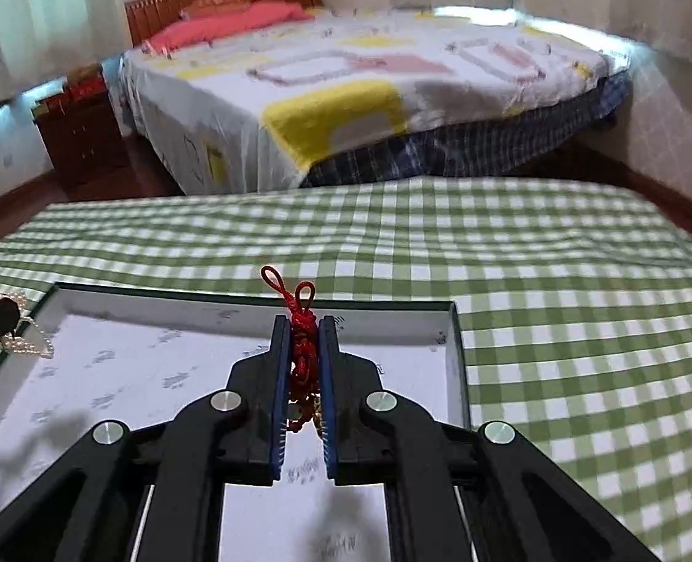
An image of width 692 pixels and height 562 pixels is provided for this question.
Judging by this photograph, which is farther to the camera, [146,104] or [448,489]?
[146,104]

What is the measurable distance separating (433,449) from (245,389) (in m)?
0.05

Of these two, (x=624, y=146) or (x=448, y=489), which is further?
(x=624, y=146)

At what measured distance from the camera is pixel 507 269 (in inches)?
11.09

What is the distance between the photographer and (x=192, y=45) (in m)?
1.52

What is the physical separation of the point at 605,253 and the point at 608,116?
134.7 centimetres

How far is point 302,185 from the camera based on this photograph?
1.504 ft

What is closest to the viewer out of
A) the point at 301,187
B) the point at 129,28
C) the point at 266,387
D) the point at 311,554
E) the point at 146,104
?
the point at 266,387

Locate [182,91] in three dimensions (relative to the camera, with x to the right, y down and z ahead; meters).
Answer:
(-0.350, -0.408, 0.695)

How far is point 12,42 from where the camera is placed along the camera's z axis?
3.821 ft

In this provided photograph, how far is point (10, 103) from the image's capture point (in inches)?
55.35

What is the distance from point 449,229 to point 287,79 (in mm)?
402

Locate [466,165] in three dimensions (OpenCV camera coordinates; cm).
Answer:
(23.2, -21.1, 67.0)

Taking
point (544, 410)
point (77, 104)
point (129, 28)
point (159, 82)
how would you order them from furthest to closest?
point (129, 28) > point (77, 104) > point (159, 82) > point (544, 410)

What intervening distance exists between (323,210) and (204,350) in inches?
8.18

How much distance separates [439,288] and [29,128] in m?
2.54

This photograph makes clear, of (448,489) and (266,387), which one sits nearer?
(448,489)

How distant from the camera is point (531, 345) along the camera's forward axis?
0.780 feet

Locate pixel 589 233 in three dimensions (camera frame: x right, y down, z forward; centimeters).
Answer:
(26.1, -4.1, 34.2)

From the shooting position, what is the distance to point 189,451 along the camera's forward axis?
0.06 meters

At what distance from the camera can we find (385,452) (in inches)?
2.85

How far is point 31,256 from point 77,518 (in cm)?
48.8

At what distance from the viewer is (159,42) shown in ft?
5.12
